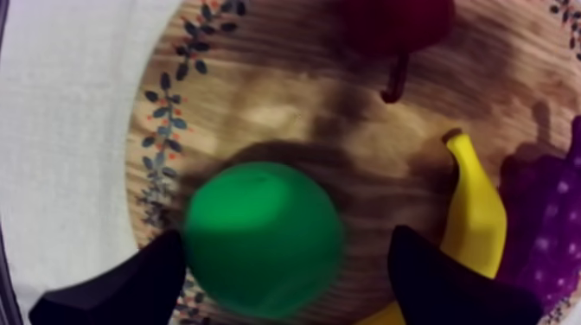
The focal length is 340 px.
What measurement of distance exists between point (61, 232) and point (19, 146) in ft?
0.213

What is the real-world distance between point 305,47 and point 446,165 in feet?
0.293

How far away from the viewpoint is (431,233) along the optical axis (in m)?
0.162

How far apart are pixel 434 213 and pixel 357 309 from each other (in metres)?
0.066

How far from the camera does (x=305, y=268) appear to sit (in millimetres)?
113

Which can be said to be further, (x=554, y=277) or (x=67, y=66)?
(x=67, y=66)

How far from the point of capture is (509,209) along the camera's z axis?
0.135 metres

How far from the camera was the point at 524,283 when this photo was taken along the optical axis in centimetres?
12.2

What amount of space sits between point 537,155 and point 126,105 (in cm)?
22.4

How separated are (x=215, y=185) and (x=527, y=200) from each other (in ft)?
0.437

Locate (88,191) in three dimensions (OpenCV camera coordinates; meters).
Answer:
(-0.123, 0.016, 0.167)

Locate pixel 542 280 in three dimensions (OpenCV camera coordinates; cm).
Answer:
(11.0, 5.3, 11.7)

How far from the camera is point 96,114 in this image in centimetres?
15.8

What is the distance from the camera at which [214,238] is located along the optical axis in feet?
0.371

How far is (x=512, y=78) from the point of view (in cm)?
14.7

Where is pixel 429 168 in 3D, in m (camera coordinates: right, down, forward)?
(0.063, 0.002, 0.157)

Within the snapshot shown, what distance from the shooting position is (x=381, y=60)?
0.149 m

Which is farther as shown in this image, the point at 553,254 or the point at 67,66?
the point at 67,66

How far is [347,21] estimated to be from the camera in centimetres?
14.4

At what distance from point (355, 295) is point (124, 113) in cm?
15.6

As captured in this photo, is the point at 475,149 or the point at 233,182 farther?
the point at 475,149
